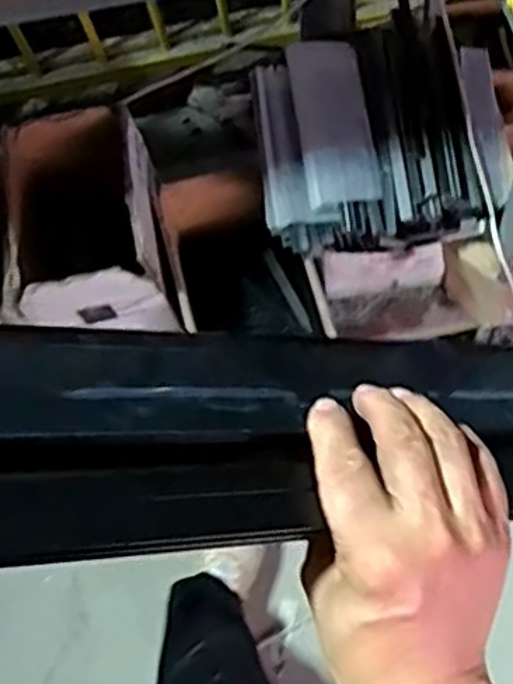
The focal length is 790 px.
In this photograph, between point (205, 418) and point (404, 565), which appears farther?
point (205, 418)

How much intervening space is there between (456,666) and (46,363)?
0.751ft

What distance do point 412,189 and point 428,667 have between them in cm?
89.1

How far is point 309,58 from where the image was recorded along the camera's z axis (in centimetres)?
123.1

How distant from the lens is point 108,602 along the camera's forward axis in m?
1.498

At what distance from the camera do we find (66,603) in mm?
1519

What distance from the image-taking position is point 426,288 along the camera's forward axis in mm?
1442

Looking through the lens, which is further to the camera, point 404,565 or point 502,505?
point 502,505

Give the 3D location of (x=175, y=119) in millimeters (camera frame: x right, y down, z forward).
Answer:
(-193, -538, 1894)

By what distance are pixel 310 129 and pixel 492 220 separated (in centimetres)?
31.7

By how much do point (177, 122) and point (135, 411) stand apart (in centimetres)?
162.0

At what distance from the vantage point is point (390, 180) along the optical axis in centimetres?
116.5

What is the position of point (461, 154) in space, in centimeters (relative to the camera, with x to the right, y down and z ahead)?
(31.9, -29.0, 117.9)

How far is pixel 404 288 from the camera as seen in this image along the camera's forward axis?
142.6cm

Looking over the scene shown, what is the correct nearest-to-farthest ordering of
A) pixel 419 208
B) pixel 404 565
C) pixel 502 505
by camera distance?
pixel 404 565 → pixel 502 505 → pixel 419 208

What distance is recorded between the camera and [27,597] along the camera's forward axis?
153.0cm

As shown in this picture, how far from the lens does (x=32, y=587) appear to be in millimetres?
1528

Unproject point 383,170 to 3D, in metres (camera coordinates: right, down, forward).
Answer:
(0.193, -0.261, 1.168)

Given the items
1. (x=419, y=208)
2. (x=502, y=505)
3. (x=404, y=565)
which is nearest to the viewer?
(x=404, y=565)

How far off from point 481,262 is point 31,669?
41.12 inches

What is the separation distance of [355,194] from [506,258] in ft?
0.873

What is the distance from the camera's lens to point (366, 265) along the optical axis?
130.3 centimetres

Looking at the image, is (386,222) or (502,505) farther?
(386,222)
